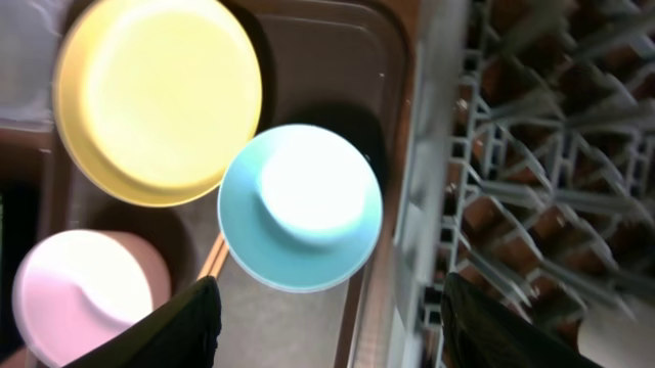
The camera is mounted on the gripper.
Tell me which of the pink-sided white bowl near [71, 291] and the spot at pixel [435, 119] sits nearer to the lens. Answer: the spot at pixel [435, 119]
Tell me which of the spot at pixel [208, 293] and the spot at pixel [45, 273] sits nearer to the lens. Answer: the spot at pixel [208, 293]
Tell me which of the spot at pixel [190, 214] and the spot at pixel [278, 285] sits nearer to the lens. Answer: the spot at pixel [278, 285]
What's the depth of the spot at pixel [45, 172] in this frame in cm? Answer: 30.9 centimeters
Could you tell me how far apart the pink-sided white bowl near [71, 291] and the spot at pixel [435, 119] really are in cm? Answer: 33.6 centimeters
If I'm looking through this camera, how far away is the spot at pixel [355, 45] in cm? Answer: 27.0 centimeters
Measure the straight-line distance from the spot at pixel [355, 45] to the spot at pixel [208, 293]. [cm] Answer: 24.0 centimeters
